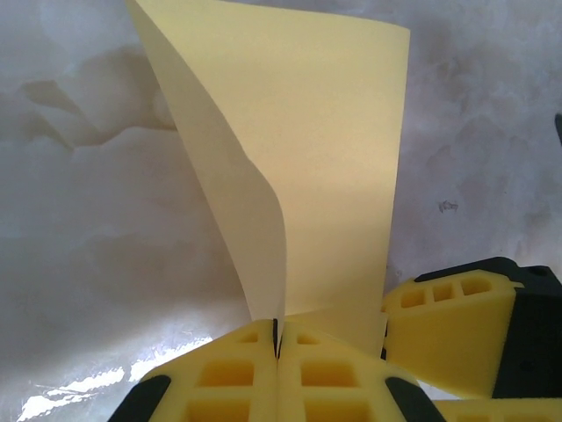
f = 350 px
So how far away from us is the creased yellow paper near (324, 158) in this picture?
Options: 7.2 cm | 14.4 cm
14.4 cm
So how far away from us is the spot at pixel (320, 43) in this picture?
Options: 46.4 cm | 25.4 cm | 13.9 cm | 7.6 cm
13.9 cm
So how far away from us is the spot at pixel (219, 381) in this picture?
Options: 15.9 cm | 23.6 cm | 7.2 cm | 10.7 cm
7.2 cm
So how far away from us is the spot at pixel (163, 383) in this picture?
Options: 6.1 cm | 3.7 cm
6.1 cm
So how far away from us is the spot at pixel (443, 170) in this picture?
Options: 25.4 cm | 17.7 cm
17.7 cm
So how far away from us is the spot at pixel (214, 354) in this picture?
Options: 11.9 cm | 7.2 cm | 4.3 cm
7.2 cm
